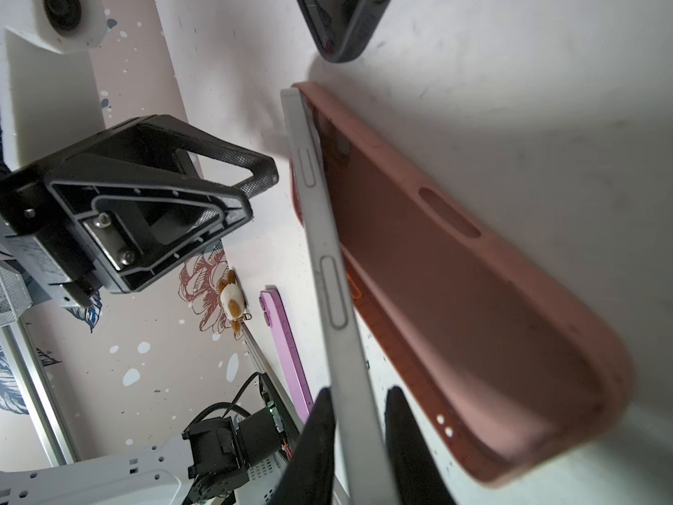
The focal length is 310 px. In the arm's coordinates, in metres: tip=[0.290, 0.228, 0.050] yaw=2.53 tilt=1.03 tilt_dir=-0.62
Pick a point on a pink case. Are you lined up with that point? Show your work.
Pink case: pixel (269, 296)
Spot straight below the gripper: (442, 350)
Gap right in the image ≈ -0.216 m
Gap up in the image ≈ -0.120 m, after correcting for the viewing angle (in raw pixels, the point is above the landing spot)
Image right, in the arm's axes = (cos(yaw), sin(yaw)) = (cos(2.53), sin(2.53)) = (-0.819, 0.574)
Image up, in the arm's axes = (-sin(yaw), cos(yaw)) = (-0.574, -0.819)
Move = gap right × image right + gap up × image up = -0.216 × (-0.819, 0.574) + (-0.120) × (-0.574, -0.819) = (0.246, -0.026) m
Target = tip + move = (0.290, 0.228) + (0.246, -0.026) = (0.536, 0.202) m
Distance to move = √(0.246² + (-0.026)²) = 0.247 m
Lined up (within 0.02 m)? 0.247 ≥ 0.02, so no
